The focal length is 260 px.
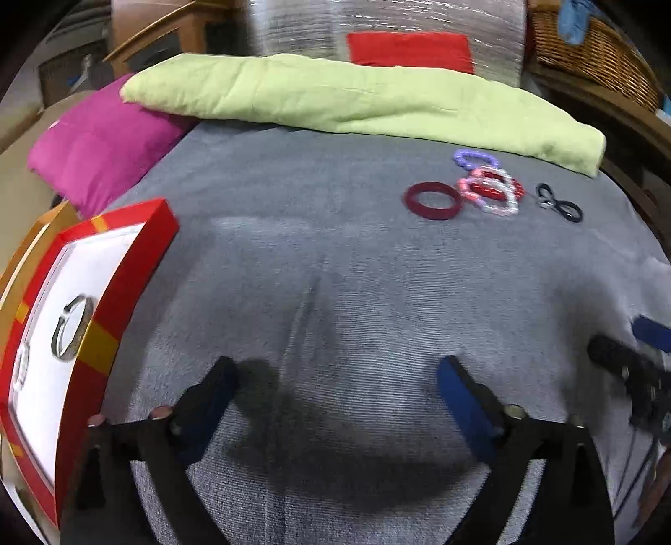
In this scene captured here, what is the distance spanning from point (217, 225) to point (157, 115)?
33.9cm

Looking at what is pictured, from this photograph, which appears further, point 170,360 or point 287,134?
point 287,134

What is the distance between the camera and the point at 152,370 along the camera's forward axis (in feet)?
0.369

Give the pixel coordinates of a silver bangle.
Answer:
(71,327)

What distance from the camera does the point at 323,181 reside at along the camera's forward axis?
0.726 ft

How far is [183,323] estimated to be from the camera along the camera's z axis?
13.2 cm

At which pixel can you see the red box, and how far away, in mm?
[126, 268], 128 mm

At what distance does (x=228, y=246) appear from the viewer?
0.567 feet

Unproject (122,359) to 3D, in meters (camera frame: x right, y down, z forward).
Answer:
(-0.133, 0.045, 0.115)

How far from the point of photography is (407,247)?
0.530 ft

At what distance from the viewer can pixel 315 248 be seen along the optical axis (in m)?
0.166

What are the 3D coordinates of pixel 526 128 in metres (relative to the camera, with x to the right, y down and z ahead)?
(0.300, -0.250, 0.260)

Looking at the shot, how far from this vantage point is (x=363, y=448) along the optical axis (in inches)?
3.54

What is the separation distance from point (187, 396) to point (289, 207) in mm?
162

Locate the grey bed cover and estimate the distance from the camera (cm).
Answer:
(335, 293), 14.2 cm

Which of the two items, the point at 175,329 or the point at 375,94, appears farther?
the point at 375,94

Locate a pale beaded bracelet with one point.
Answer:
[20, 369]

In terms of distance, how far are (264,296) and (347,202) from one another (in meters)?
0.104

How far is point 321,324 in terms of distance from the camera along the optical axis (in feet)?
0.424

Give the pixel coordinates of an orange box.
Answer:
(46, 222)

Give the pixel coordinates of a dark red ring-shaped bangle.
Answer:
(434, 201)

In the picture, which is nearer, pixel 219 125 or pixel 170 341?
pixel 170 341

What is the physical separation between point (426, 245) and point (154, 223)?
19.7cm
